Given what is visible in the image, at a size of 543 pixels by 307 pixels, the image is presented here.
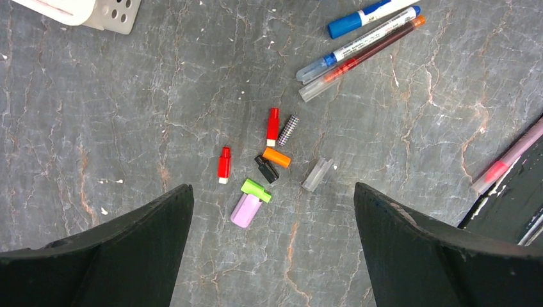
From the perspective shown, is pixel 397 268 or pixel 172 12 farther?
pixel 172 12

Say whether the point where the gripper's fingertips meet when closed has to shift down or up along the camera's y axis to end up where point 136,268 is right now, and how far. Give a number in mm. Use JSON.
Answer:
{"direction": "down", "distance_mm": 18}

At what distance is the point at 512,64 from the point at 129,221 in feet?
1.20

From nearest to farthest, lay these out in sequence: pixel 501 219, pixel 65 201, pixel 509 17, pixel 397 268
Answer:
pixel 397 268 < pixel 509 17 < pixel 501 219 < pixel 65 201

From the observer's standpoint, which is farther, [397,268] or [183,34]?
[183,34]

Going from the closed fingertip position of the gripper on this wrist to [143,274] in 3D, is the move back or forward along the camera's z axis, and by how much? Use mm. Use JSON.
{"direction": "back", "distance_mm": 56}

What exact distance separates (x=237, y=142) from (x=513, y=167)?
30.6cm

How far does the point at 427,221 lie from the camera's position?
0.09m

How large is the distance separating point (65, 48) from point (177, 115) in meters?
0.14

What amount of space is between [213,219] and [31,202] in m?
0.23

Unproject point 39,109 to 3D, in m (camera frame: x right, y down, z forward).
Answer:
(-0.276, -0.053, 0.320)

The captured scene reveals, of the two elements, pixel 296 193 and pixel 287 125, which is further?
pixel 296 193

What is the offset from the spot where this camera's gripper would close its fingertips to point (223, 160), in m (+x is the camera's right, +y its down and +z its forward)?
(-0.056, -0.012, 0.158)

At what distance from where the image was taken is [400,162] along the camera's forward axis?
30.7 cm

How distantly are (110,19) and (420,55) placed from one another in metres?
0.30

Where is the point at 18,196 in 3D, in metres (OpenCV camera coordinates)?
(-0.323, 0.052, 0.345)

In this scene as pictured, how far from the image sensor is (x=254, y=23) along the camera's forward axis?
287 mm

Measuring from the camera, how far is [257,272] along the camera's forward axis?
1.138ft

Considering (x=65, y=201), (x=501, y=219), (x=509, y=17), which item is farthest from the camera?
(x=65, y=201)

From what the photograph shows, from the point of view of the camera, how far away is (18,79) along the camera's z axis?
314mm

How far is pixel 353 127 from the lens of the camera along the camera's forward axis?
0.30 metres

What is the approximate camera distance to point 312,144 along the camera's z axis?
309 millimetres

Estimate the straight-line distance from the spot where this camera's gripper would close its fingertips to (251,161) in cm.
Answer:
17.1

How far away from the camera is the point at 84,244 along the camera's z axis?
0.07 meters

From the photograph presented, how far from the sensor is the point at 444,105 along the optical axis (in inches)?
11.51

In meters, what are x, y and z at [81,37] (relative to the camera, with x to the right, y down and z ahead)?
(-0.213, -0.128, 0.300)

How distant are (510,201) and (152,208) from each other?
374 mm
